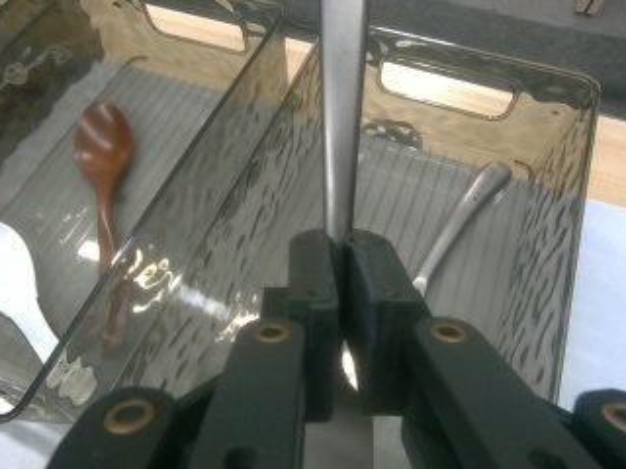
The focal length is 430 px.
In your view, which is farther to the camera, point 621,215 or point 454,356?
point 621,215

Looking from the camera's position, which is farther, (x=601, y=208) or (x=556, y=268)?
(x=601, y=208)

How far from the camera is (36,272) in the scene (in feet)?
0.87

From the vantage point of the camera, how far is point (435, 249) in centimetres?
26.4

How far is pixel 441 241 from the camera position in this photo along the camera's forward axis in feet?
0.87

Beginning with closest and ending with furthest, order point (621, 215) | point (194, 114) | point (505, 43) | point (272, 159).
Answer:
1. point (272, 159)
2. point (621, 215)
3. point (194, 114)
4. point (505, 43)

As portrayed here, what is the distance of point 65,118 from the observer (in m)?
0.31

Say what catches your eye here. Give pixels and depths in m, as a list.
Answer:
- metal utensil (341, 118): 0.082 m

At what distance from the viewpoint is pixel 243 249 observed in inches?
9.43

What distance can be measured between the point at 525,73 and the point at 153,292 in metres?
0.24

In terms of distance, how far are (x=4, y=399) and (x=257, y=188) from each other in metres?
0.15

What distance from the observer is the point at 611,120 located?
1.059 ft

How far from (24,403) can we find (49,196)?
17.6cm

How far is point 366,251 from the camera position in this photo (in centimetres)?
8.7

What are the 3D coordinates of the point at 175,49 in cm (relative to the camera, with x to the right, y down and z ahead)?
(-10.8, -14.4, 32.7)

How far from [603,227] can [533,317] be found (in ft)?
0.37

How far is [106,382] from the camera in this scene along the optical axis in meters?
0.21

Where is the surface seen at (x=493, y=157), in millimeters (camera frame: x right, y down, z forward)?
(122, -52, 291)
